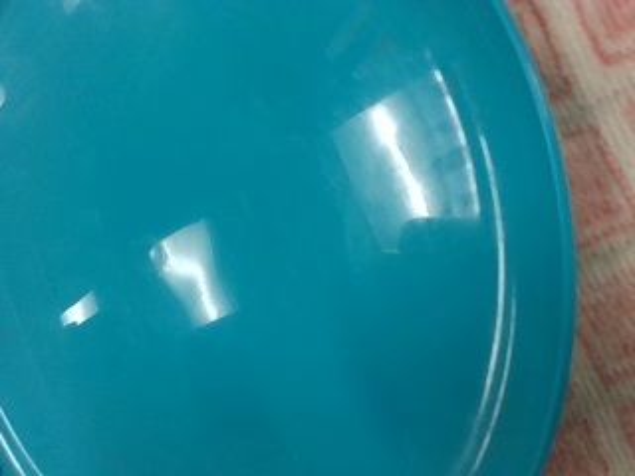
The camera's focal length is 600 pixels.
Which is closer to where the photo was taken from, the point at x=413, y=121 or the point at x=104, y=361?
I'd say the point at x=413, y=121.

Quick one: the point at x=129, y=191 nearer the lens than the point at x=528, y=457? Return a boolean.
false

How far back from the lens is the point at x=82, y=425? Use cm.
Approximately 14.9cm.

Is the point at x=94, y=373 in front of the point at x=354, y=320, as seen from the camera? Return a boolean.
false

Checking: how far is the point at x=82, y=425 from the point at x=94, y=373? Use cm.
The distance is about 1.4cm.

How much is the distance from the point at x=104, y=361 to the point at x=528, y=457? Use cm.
Best guess: 9.7cm.

